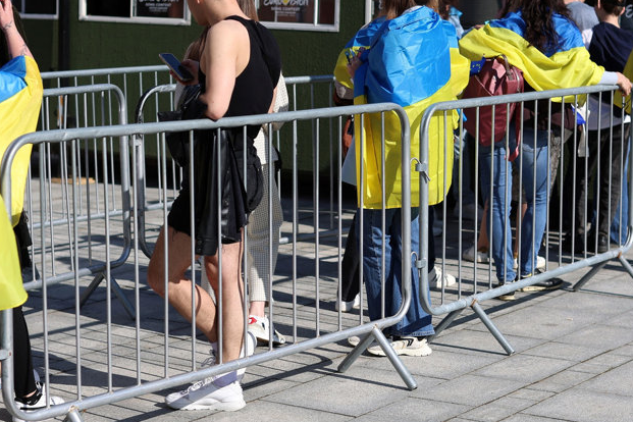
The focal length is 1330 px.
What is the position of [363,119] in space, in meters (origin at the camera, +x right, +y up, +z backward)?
(0.22, 0.42, -6.11)

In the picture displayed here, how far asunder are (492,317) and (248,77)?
2.47m

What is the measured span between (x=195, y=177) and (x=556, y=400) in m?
1.81

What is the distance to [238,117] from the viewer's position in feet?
17.5

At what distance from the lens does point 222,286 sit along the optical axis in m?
5.51

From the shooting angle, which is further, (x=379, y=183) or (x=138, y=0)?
(x=138, y=0)

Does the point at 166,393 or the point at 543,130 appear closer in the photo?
the point at 166,393

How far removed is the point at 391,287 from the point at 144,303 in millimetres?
1877

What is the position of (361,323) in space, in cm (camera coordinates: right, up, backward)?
(20, -51, -611)

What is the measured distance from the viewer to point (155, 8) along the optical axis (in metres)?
11.9

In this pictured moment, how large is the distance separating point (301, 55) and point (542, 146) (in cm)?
379

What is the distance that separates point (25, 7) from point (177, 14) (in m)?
1.88

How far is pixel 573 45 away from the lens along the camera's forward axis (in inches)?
305

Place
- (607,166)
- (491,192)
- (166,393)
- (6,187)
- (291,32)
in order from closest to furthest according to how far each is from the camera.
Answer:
(6,187)
(166,393)
(491,192)
(607,166)
(291,32)

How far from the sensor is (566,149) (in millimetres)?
9562

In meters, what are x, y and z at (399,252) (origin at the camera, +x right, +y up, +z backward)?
(0.39, -0.20, -6.35)

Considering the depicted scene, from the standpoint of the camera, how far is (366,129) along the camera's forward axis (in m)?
6.22

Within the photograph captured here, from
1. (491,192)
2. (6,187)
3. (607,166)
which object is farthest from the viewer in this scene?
(607,166)

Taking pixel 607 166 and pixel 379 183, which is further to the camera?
pixel 607 166

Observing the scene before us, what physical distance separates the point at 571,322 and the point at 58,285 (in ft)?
10.0

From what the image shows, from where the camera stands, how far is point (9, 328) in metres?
4.54

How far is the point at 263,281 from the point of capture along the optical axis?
6.79 meters

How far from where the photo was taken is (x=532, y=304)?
7.62m
